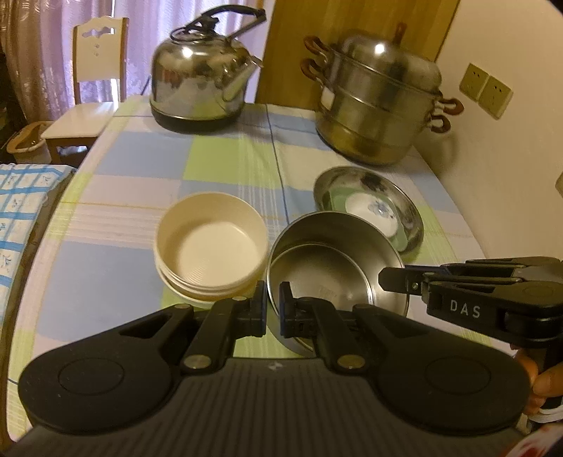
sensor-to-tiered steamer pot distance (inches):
17.6
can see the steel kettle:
Yes.
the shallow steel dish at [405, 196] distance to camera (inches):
18.3
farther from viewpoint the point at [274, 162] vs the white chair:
white chair
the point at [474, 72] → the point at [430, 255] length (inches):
19.8
